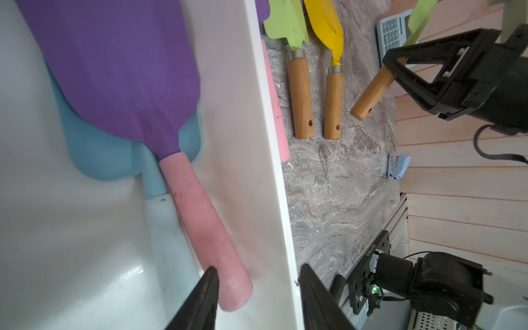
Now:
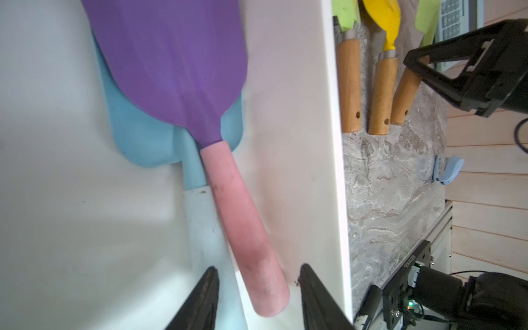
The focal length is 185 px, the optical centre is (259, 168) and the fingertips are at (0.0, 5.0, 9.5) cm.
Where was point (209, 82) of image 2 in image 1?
[165, 101]
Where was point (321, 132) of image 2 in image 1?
[262, 142]
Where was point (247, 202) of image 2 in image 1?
[207, 206]
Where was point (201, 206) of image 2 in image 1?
[162, 213]
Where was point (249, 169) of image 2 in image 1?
[208, 176]
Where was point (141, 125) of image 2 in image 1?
[99, 142]
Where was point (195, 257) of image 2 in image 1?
[158, 260]
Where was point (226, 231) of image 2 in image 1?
[188, 234]
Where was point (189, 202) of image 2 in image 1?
[150, 210]
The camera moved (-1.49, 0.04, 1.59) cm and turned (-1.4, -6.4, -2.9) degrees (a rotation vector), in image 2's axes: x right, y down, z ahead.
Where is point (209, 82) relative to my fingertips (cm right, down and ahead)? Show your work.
Same point in image 1: (165, 101)
Lens distortion: small
Corrected for the turn = (165, 101) rotated by (1.4, 6.4, 2.9) degrees = (192, 95)
Disparity in x = 192 - 209 = -17 px
Pixels from centre = 192 - 259 = -67 px
Depth = (focal length * move right - pixels from centre * move ahead) / disparity = (185 * (-1.49) - (-67) * 1.59) / (-17) = (-275.65 - (-106.53)) / (-17) = -169.12 / (-17) = 9.9 cm
Right of the camera ≈ -2.7 cm
Down from the camera ≈ -4.3 cm
From the fingertips = (right, down, depth) - fingertips = (-2.7, -4.3, 9.9) - (0.0, 5.0, 9.5) = (-2.7, -9.3, 0.4) cm
Would closing now pinch that exact spot? no
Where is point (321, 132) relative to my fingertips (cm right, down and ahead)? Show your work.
Same point in image 1: (262, 142)
Lens distortion: small
Corrected for the turn = (262, 142) rotated by (1.4, 6.4, 2.9) degrees = (284, 138)
Disparity in x = 284 - 321 = -37 px
Pixels from centre = 284 - 259 = 25 px
Depth = (focal length * move right - pixels from centre * move ahead) / disparity = (185 * (-1.49) - 25 * 1.59) / (-37) = (-275.65 - 39.75) / (-37) = -315.4 / (-37) = 8.5 cm
Right of the camera = (x - centre x) * depth / focal length = (321 - 259) * 8.5 / 185 = 2.8 cm
Down from the camera = (y - centre y) * depth / focal length = (132 - 168) * 8.5 / 185 = -1.7 cm
From the fingertips = (right, down, depth) - fingertips = (2.8, -1.7, 8.5) - (0.0, 5.0, 9.5) = (2.8, -6.7, -1.0) cm
Would closing now pinch that exact spot? no
